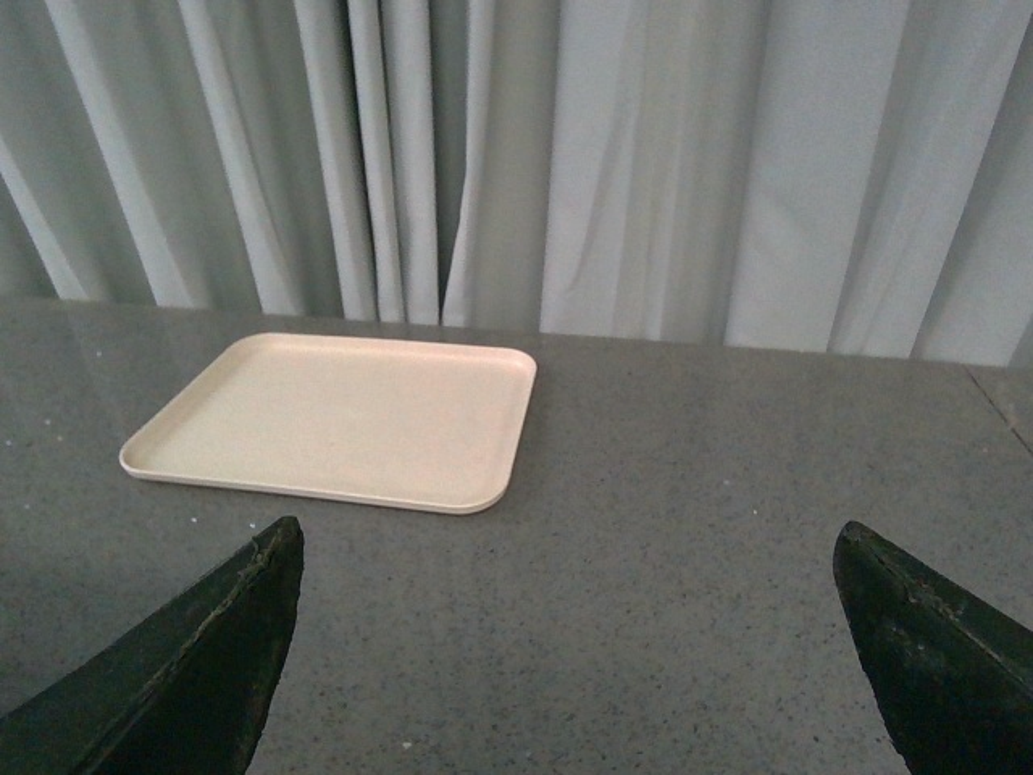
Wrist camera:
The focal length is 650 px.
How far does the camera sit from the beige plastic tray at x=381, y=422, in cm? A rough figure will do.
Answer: 55
